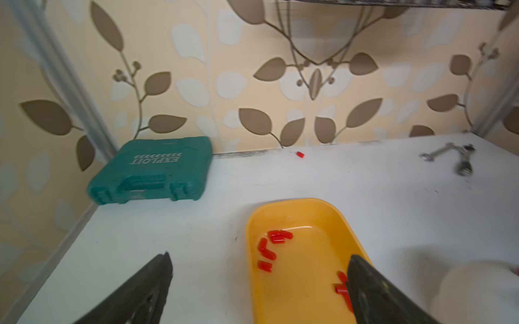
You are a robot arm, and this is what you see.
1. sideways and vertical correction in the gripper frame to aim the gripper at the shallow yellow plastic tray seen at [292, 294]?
Right by 5.1 cm / down by 20.1 cm.
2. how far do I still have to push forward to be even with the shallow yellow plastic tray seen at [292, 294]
9.6 cm.
